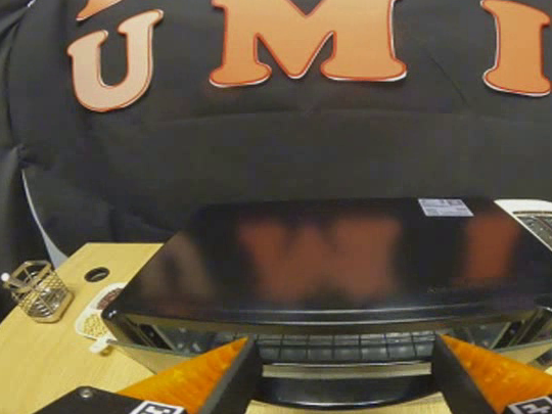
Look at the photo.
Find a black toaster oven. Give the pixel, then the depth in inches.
(358, 281), 8.5 inches
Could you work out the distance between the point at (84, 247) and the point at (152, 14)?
28.6 inches
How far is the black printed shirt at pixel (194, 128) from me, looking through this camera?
I can't answer that: there isn't a black printed shirt in the photo.
